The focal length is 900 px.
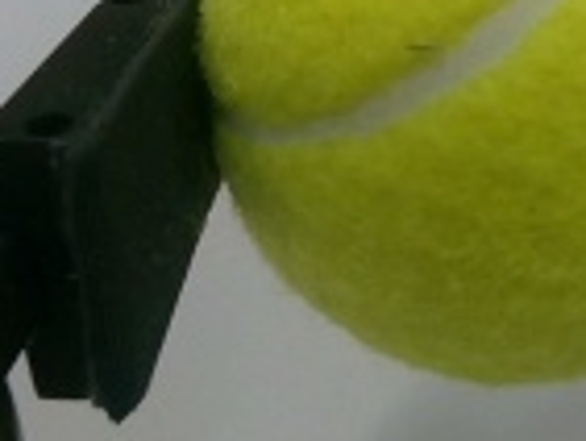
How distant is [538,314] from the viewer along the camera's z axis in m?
0.083

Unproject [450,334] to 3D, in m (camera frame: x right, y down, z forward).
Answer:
(0.016, 0.011, 0.089)

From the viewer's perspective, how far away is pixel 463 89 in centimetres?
7.6

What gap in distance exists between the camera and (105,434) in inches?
7.70

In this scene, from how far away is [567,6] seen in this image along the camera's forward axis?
0.072 m

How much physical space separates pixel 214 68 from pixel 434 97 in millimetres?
30

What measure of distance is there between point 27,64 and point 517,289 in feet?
0.623

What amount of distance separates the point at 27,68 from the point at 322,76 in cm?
17.6

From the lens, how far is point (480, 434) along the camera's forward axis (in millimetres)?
188

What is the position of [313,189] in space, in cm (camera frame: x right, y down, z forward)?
(0.2, -0.3, 8.9)

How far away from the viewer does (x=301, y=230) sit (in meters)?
0.093

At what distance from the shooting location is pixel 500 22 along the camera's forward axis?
7.4 centimetres

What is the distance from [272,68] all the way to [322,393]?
0.387 ft

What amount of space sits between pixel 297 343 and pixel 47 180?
128 millimetres

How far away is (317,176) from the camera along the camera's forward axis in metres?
0.088

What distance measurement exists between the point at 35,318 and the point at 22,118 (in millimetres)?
18

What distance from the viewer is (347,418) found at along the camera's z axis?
19.3 cm

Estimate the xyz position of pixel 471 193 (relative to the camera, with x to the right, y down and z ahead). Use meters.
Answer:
(0.016, -0.002, 0.079)
